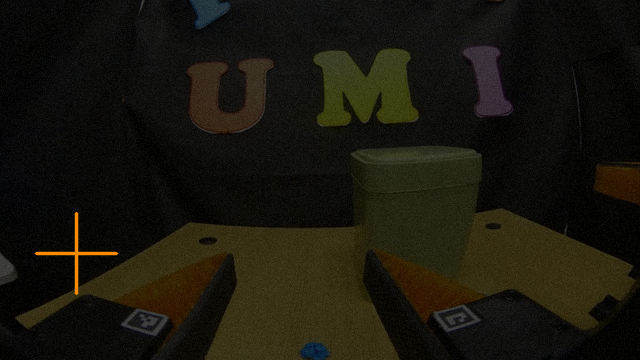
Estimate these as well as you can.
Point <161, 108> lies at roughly 29.3 inches from the camera.
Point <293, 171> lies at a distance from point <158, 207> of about 19.2 inches.
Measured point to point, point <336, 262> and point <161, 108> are 29.7 inches apart.
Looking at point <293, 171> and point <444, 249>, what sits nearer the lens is point <444, 249>.
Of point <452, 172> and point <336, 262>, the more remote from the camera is point <336, 262>.
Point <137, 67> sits 28.1 inches from the camera.
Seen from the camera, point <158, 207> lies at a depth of 31.0 inches.
